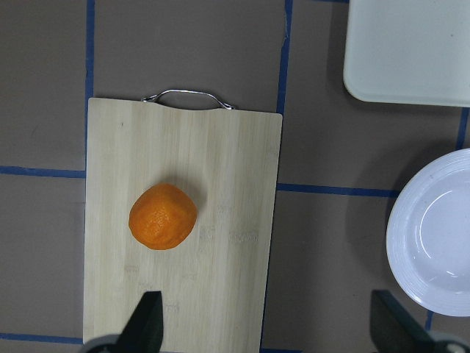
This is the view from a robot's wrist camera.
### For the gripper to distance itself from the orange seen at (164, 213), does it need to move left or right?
Right

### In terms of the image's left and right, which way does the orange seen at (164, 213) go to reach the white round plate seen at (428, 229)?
Right

